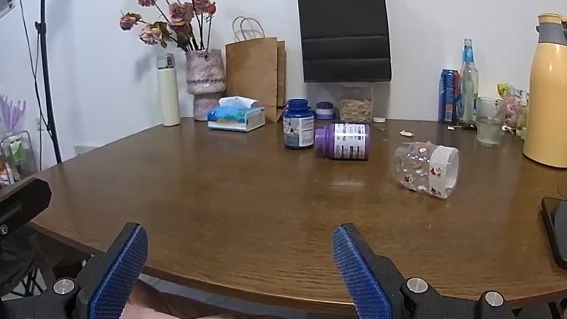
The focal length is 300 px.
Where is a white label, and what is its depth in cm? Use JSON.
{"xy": [342, 141], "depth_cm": 50.2}
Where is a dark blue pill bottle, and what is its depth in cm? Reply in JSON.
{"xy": [298, 124], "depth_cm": 58.6}
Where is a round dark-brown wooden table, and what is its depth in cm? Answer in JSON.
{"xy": [245, 204], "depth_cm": 38.4}
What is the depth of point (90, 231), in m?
0.328
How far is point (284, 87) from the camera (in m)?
0.971
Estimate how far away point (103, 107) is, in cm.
130.6
